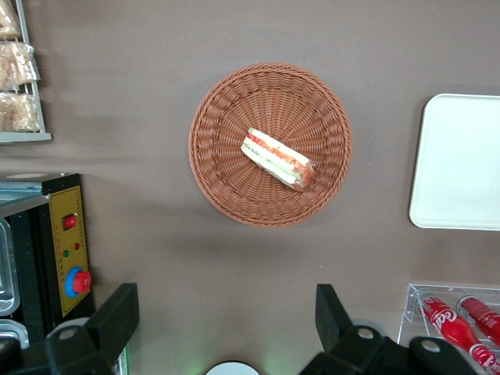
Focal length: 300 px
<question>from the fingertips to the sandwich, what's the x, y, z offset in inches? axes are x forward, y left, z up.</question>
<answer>13.9, -2.2, 4.2</answer>
